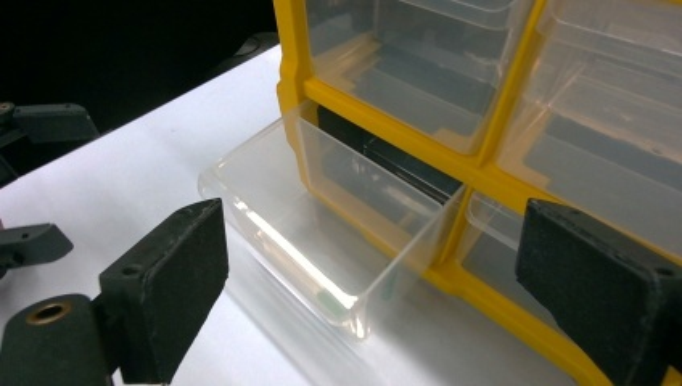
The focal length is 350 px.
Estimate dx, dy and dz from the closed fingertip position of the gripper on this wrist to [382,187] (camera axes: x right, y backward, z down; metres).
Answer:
(0.016, -0.097, -0.012)

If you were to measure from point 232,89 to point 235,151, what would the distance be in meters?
0.26

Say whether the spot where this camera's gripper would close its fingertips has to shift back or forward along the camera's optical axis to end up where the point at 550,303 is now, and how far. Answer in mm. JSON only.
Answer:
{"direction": "back", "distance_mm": 27}

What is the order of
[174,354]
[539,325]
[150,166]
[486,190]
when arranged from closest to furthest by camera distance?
[174,354] → [486,190] → [539,325] → [150,166]

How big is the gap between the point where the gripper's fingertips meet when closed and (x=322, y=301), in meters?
0.06

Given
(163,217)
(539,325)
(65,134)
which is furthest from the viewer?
(163,217)

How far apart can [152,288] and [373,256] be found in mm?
223

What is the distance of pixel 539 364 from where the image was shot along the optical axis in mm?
219

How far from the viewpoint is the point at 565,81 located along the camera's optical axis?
12.4 centimetres

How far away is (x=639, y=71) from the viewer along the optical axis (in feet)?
0.35

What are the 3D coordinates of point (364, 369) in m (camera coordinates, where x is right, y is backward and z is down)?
(0.016, -0.223, 0.113)

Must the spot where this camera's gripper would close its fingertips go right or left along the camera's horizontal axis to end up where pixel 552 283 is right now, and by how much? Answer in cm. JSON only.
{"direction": "right", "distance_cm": 4.3}

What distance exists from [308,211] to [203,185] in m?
0.12

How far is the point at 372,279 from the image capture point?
0.859 ft

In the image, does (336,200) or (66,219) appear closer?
(336,200)

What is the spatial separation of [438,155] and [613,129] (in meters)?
0.07

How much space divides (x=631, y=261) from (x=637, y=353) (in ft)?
0.05

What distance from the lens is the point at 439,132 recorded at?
17.6 centimetres

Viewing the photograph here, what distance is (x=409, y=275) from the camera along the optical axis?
0.20 meters

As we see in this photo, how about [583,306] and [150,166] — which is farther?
[150,166]

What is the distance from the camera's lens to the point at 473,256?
22.3 centimetres

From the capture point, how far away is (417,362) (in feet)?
0.73

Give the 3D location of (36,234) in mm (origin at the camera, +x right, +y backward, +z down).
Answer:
(-148, -169, 20)

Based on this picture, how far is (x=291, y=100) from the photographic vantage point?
232 mm

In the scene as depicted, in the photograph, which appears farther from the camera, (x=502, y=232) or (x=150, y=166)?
(x=150, y=166)

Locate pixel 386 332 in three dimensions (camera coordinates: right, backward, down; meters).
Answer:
(0.032, -0.238, 0.094)

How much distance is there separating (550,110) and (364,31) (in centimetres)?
9.5
